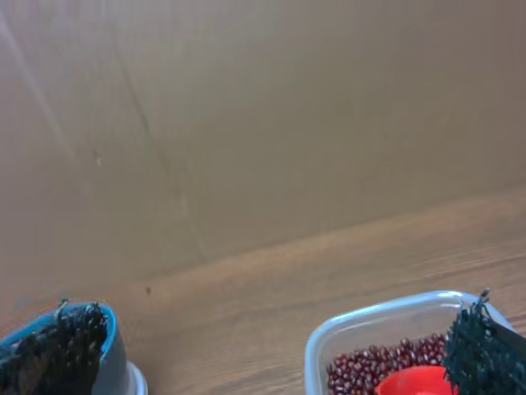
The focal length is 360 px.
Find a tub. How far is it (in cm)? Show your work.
Location: (373, 328)
Opposite edges: (304, 369), (453, 290)
Span in pixels = √((453 - 304)² + (369 - 290)²) = 169 px
True span ≈ 14.5 cm
Depth = focal length · true span / span in pixels = 360 · 14.5 / 169 = 30.9 cm
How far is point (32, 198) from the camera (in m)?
0.583
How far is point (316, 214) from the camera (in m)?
0.593
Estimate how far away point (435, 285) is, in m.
0.423
